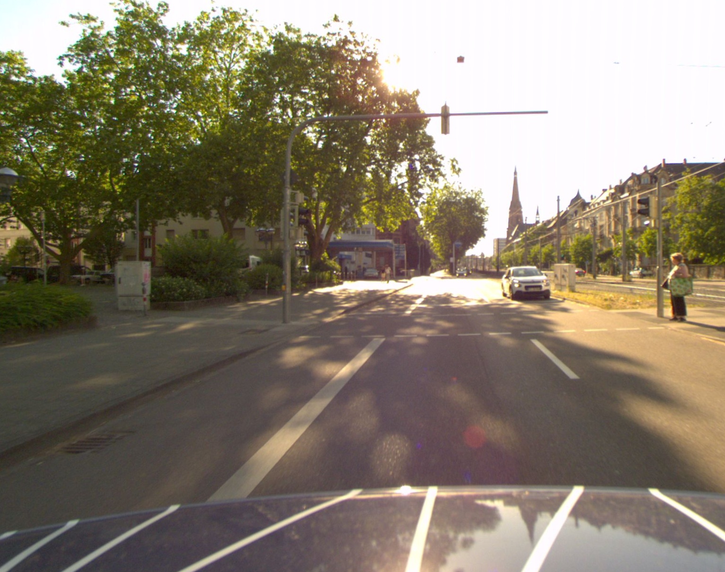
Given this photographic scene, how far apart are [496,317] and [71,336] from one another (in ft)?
35.3

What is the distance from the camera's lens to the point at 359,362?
7726 millimetres

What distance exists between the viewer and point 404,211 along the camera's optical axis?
37.4 meters

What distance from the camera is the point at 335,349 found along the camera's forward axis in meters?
8.92

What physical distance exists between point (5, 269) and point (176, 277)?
690 cm

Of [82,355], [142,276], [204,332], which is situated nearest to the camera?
[82,355]

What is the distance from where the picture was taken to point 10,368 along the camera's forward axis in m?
7.70

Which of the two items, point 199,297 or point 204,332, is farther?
point 199,297

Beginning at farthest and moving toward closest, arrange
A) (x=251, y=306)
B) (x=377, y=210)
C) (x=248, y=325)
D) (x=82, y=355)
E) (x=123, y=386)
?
(x=377, y=210)
(x=251, y=306)
(x=248, y=325)
(x=82, y=355)
(x=123, y=386)

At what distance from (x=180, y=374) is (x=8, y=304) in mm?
5300

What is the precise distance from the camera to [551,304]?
16037 mm

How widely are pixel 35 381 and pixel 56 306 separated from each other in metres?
4.49

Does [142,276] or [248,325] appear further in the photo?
[142,276]

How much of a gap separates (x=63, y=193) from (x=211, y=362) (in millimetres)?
36205

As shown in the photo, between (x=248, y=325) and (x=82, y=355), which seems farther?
(x=248, y=325)

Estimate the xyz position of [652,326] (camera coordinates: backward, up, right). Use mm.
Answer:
(-9392, -1001, 7090)

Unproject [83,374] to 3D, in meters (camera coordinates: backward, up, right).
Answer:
(-7.17, -1.29, -3.94)

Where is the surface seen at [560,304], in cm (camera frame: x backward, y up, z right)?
(-1585, -74, 791)

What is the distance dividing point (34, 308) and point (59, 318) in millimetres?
495

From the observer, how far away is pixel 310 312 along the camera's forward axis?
1555 cm

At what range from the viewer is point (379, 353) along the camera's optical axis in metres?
8.31

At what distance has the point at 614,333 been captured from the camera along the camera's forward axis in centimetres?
873

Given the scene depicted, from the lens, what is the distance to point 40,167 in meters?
40.6
